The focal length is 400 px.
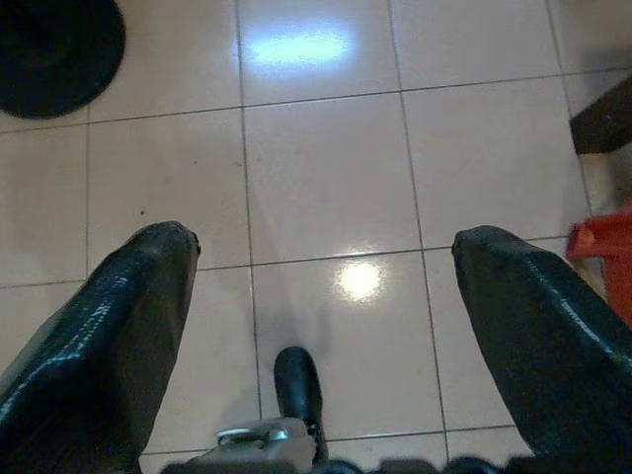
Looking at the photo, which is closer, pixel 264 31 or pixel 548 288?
pixel 548 288

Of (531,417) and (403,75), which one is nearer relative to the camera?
(531,417)

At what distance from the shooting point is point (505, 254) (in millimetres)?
78

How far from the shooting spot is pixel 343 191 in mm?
695

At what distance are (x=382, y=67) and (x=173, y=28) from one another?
1.328 feet

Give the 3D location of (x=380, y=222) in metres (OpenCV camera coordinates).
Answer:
(0.112, -0.015, 0.683)

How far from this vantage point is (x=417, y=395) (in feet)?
2.082

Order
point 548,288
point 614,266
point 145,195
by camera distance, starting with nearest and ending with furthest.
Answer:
point 548,288, point 614,266, point 145,195

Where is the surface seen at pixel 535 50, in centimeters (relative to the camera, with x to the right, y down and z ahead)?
(40.2, -32.9, 72.5)

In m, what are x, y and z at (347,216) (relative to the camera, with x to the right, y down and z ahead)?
(0.055, -0.026, 0.688)

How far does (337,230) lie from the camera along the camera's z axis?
0.685 m

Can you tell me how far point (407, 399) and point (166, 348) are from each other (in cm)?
63.4

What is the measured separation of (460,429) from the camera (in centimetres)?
62.5

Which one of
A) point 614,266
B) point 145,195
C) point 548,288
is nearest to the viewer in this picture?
point 548,288

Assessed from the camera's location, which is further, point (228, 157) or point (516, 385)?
point (228, 157)

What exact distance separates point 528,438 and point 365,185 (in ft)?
2.076

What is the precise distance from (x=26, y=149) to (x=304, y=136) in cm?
51.5

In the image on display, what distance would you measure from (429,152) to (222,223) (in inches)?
14.94

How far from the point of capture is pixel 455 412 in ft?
2.059

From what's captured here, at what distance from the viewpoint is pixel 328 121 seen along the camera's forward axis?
2.345 ft

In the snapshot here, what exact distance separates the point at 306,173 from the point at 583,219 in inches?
18.59

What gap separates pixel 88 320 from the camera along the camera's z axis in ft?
0.197

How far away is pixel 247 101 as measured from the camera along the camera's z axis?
0.728 m
